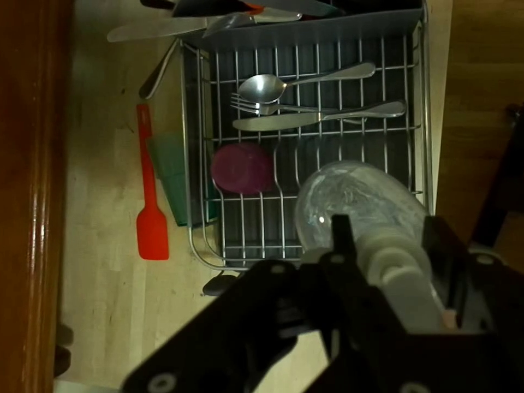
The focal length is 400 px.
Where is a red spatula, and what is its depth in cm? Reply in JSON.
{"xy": [152, 230], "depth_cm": 66.8}
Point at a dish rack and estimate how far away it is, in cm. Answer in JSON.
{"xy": [251, 235], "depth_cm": 59.9}
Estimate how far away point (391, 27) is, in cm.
50.2
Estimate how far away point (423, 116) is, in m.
0.480
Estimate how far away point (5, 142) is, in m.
0.535
